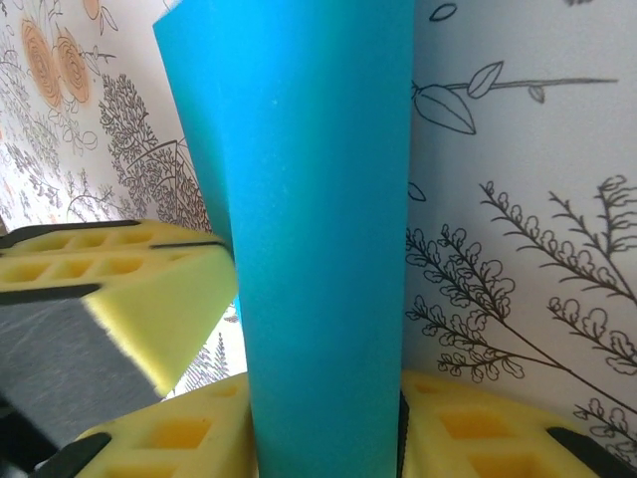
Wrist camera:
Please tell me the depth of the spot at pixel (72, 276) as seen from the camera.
10.4 cm
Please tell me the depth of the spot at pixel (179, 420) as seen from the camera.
6.9 cm
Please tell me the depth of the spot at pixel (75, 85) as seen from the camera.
16.8 cm
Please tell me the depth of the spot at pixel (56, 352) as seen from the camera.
9.1 cm
